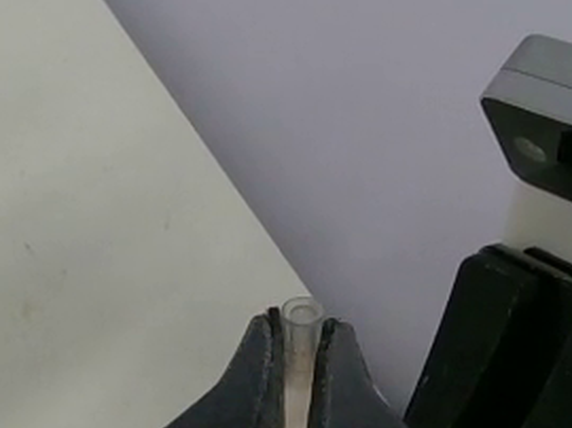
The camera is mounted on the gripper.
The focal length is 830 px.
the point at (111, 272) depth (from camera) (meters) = 0.620
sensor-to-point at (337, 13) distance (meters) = 0.757
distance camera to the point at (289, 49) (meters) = 0.785
